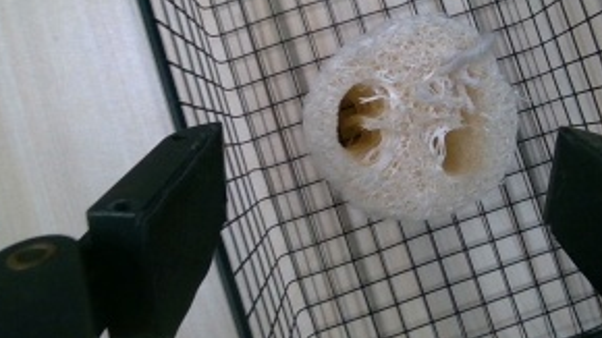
| the loofah slice at pixel (412, 117) breadth | 60mm |
| the loofah slice at pixel (412, 117) camera depth | 130mm |
